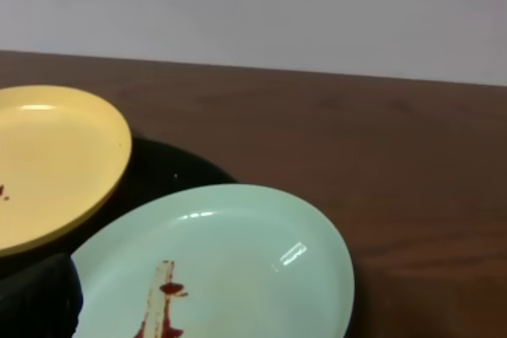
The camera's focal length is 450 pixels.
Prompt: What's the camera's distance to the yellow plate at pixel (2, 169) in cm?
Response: Around 36.1cm

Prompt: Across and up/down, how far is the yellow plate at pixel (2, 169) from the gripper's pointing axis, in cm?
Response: Left 23.9cm and down 10.6cm

